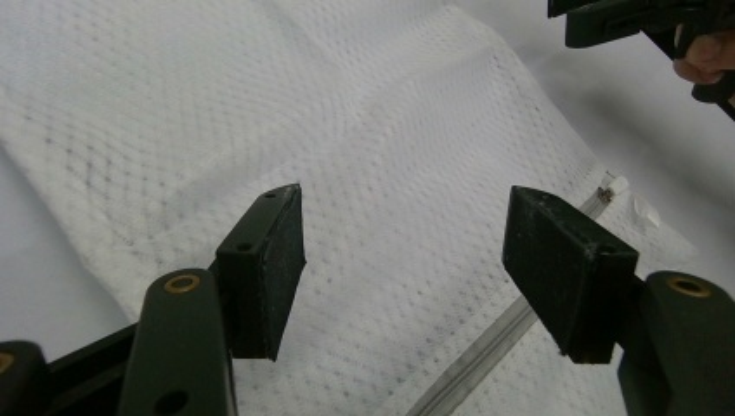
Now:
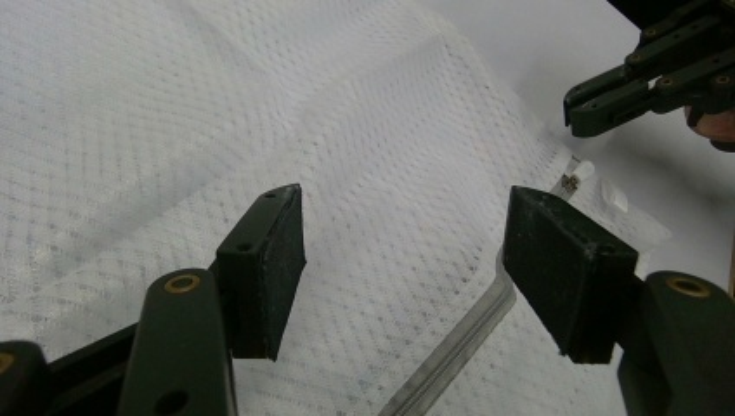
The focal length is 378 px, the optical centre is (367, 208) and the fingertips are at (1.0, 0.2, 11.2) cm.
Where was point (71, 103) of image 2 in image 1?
[171, 78]
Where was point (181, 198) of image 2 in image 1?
[263, 172]
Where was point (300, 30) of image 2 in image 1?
[366, 31]
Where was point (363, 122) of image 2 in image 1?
[423, 119]
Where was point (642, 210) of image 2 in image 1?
[670, 227]
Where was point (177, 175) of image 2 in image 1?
[263, 151]
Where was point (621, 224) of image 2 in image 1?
[652, 238]
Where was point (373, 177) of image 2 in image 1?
[433, 171]
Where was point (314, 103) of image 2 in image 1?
[380, 98]
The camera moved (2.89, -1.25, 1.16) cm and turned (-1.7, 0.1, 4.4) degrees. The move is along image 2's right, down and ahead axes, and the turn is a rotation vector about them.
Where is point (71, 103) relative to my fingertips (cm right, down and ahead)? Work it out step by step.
Match in image 1: (171, 78)
Lens distortion: small
Corrected for the turn = (171, 78) rotated by (1.7, -0.1, -4.4) degrees = (158, 81)
Shift in x = 158 − 71 = 87 px
Pixels from centre = 158 − 367 = -209 px
Depth = (focal length × move right − pixels from centre × move ahead) / shift = (378 × 2.89 − (-209) × 1.16) / 87 = (1092.42 − (-242.44)) / 87 = 1334.86 / 87 = 15.3 cm
Right of the camera = (x − centre x) × depth / focal length = (71 − 367) × 15.3 / 378 = -12.0 cm
Down from the camera = (y − centre y) × depth / focal length = (103 − 208) × 15.3 / 378 = -4.2 cm
Offset = (right, down, depth) − fingertips = (-12.0, -4.2, 15.3) − (1.0, 0.2, 11.2) = (-13.0, -4.4, 4.1) cm
If I closed now, would that point be between the fingertips? no
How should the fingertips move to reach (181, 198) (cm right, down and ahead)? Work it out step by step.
Match in image 1: (263, 172)
Lens distortion: small
Corrected for the turn = (263, 172) rotated by (1.7, -0.1, -4.4) degrees = (259, 169)
Shift in x = 259 − 181 = 78 px
Pixels from centre = 259 − 367 = -108 px
Depth = (focal length × move right − pixels from centre × move ahead) / shift = (378 × 2.89 − (-108) × 1.16) / 78 = (1092.42 − (-125.28)) / 78 = 1217.7 / 78 = 15.6 cm
Right of the camera = (x − centre x) × depth / focal length = (181 − 367) × 15.6 / 378 = -7.7 cm
Down from the camera = (y − centre y) × depth / focal length = (198 − 208) × 15.6 / 378 = -0.4 cm
Offset = (right, down, depth) − fingertips = (-7.7, -0.4, 15.6) − (1.0, 0.2, 11.2) = (-8.7, -0.6, 4.4) cm
If I closed now, would that point be between the fingertips? no
